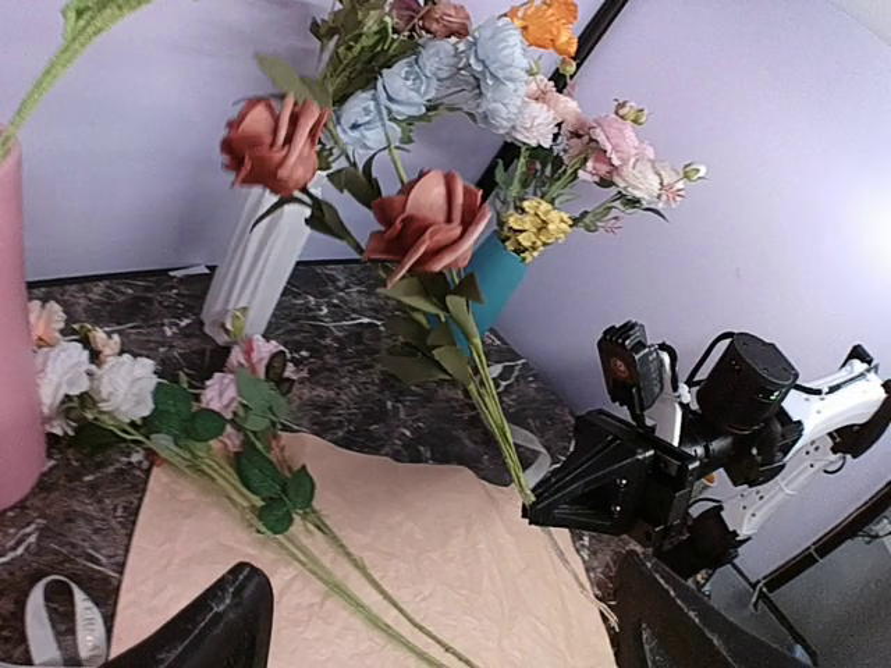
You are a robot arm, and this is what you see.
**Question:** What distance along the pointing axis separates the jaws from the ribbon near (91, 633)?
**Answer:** 2.4in along the approach axis.

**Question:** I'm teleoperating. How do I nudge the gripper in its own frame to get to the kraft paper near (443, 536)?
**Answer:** Shift 0.2in right, 12.3in down and 11.7in forward.

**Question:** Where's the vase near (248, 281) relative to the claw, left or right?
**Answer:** Left, no doubt.

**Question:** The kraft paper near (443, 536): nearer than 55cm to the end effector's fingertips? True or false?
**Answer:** True

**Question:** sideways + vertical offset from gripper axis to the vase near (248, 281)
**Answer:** Move the gripper 7.8in left and 2.1in down.

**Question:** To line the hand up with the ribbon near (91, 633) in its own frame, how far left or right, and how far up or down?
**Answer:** You'd move 9.7in left and 8.0in down.

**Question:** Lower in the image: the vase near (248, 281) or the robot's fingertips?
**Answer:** The robot's fingertips are lower in the image.

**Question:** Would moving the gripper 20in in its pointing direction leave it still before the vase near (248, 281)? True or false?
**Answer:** False

